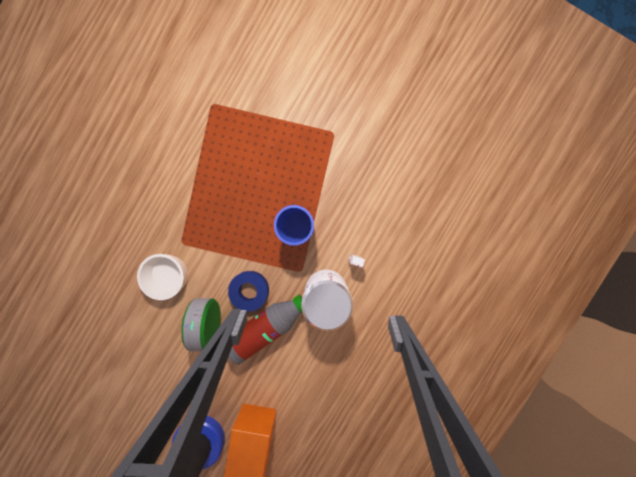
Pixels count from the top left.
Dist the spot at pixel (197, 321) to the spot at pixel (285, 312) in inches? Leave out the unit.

5.4

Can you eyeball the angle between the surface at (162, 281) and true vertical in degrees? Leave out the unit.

89

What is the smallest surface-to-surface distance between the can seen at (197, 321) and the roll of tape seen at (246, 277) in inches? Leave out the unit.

0.8

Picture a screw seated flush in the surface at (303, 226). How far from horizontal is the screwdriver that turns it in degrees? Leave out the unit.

90

